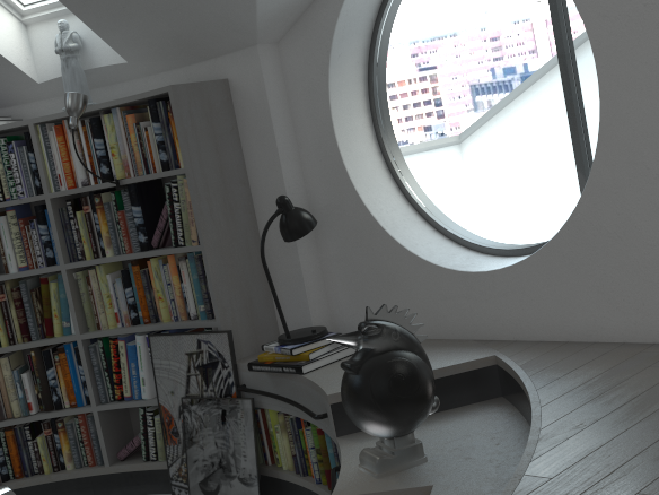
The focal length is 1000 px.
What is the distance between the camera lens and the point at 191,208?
4.88 m

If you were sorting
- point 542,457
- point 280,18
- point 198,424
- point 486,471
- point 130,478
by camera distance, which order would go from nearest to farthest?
1. point 542,457
2. point 486,471
3. point 280,18
4. point 198,424
5. point 130,478

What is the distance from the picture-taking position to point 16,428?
5.56m

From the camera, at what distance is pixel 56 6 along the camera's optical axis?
17.5ft

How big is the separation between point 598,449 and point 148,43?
10.7ft

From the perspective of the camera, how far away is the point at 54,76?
5.43 m

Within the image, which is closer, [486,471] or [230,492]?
[486,471]

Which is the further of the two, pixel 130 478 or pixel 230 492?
pixel 130 478

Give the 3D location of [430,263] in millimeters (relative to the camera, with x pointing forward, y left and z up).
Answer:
(4438, -450, -73)

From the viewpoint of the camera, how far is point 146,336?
5.25 meters

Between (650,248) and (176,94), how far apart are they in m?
2.36

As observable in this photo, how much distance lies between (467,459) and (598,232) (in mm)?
1028

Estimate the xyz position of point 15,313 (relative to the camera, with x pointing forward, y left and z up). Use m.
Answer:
(5.51, 1.68, -0.35)

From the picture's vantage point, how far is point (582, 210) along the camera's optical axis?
3783 millimetres

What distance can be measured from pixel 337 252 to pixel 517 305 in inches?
42.5

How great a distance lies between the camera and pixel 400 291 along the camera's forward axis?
15.1ft

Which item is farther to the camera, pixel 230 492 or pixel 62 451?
pixel 62 451

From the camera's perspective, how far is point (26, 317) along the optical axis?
552cm

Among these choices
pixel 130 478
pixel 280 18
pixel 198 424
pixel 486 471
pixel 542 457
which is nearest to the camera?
pixel 542 457

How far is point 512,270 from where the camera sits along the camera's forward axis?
410 cm

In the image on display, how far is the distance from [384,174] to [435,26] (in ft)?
98.1

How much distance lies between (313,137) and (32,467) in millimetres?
2437

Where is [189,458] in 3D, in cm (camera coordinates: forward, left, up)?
(503, 69, -104)
